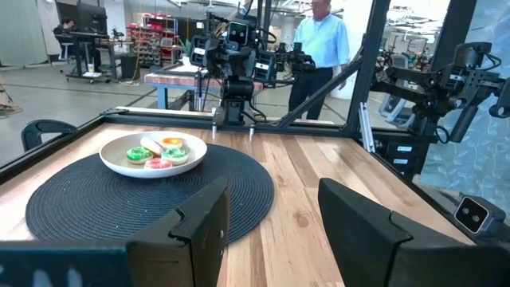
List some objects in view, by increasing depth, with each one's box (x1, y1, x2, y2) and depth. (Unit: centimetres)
1. black round placemat: [26, 144, 274, 242]; 38.4 cm
2. pink frosted donut: [144, 158, 172, 170]; 47.1 cm
3. white plate: [100, 132, 207, 179]; 49.5 cm
4. green frosted donut: [127, 147, 153, 162]; 50.5 cm
5. green frosted donut: [162, 148, 187, 159]; 51.8 cm
6. black chair: [22, 120, 77, 152]; 54.6 cm
7. orange frosted donut: [159, 138, 183, 149]; 56.0 cm
8. computer monitor: [76, 2, 108, 34]; 431.3 cm
9. black desk: [66, 32, 108, 84]; 433.3 cm
10. red shelf: [127, 14, 178, 59]; 441.4 cm

